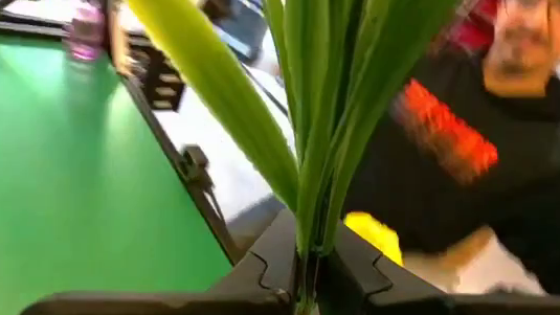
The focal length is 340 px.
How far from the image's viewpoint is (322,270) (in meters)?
0.081

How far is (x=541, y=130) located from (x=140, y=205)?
652 millimetres

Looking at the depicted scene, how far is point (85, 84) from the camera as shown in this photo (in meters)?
0.648

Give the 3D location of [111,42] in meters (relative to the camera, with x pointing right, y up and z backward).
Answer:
(-0.368, 0.251, -0.735)

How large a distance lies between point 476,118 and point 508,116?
0.047 m

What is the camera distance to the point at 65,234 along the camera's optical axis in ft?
1.368

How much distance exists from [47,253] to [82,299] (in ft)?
1.479

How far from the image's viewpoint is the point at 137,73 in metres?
0.872

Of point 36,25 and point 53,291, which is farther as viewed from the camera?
point 36,25

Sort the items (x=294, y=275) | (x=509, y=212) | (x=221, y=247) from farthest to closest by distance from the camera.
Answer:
(x=509, y=212)
(x=221, y=247)
(x=294, y=275)

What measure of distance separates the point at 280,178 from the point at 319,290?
0.104ft

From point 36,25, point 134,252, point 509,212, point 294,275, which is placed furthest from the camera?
point 36,25

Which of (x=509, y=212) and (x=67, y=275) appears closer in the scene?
(x=67, y=275)

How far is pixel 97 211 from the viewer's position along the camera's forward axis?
46.2cm

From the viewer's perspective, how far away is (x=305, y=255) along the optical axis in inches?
3.28

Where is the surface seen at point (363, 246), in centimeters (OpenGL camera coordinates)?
(1.9, -2.0, -7.7)

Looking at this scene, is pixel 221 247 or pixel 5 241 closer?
pixel 5 241

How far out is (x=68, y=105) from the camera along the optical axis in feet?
1.929

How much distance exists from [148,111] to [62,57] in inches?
8.40

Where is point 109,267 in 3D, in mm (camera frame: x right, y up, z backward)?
(-213, -137, -413)

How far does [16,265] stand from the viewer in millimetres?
368

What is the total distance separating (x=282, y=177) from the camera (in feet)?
0.258

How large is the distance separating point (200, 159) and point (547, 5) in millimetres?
552
